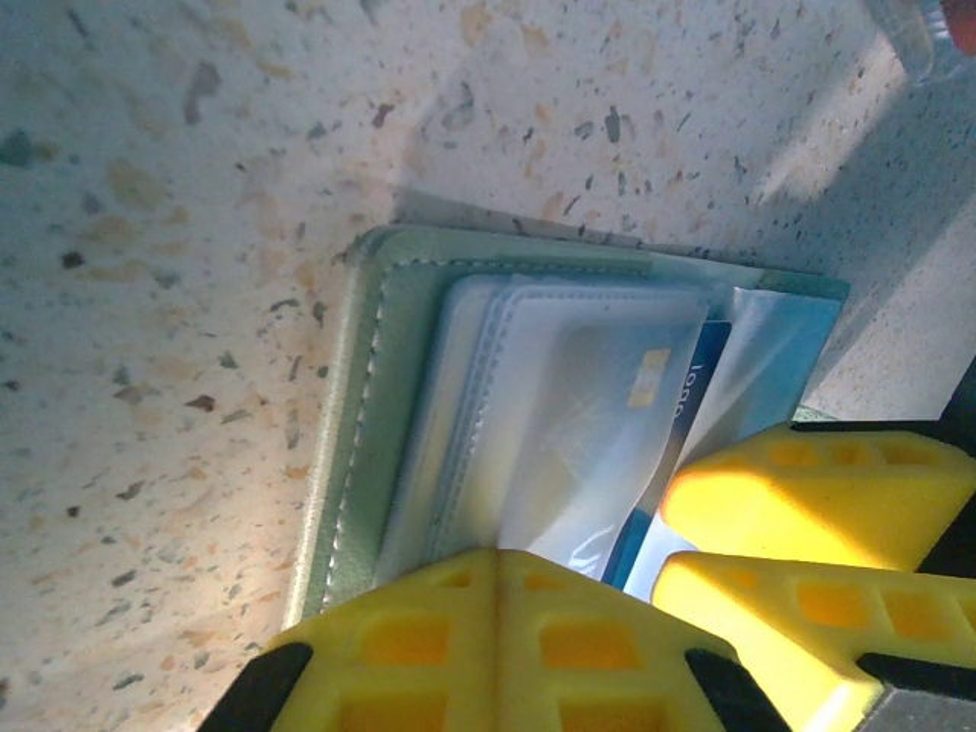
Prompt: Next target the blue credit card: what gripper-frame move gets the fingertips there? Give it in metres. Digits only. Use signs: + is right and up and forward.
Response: (0.044, 0.023, 0.045)

